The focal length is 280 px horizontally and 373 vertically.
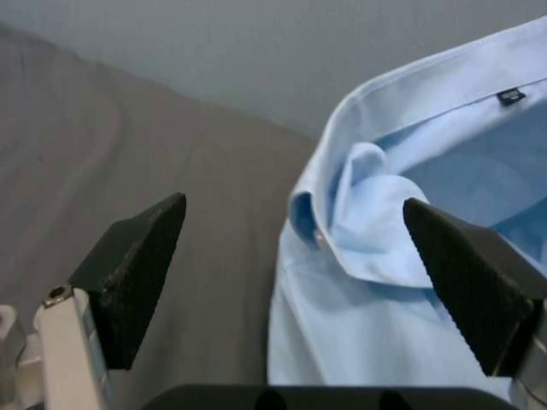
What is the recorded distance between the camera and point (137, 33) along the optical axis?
477 millimetres

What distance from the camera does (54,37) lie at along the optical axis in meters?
0.473

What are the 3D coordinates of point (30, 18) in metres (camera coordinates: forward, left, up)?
(0.459, 0.402, 0.235)

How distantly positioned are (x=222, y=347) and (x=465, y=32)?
576mm

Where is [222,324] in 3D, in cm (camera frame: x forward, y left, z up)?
(21.0, 3.7, -6.7)

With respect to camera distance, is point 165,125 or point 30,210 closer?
point 30,210

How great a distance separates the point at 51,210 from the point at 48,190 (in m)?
0.027

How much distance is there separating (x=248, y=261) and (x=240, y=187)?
10.4 centimetres

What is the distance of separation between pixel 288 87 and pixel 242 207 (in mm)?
278

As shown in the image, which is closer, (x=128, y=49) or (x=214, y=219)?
(x=214, y=219)

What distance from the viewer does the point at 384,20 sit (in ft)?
1.576

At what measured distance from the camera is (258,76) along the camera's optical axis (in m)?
0.515

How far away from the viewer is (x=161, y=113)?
425mm

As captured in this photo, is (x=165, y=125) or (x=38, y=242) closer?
(x=38, y=242)

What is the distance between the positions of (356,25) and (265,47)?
16.2 cm

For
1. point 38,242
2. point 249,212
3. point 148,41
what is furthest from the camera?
point 148,41

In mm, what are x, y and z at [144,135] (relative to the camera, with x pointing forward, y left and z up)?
(379, 174, 73)

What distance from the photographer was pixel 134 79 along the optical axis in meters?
0.477

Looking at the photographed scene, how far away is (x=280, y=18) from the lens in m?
0.472

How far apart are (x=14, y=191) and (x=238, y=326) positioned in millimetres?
240

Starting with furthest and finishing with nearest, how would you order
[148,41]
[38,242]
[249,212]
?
[148,41], [249,212], [38,242]

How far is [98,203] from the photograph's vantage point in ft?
0.900

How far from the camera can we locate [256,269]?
9.91 inches
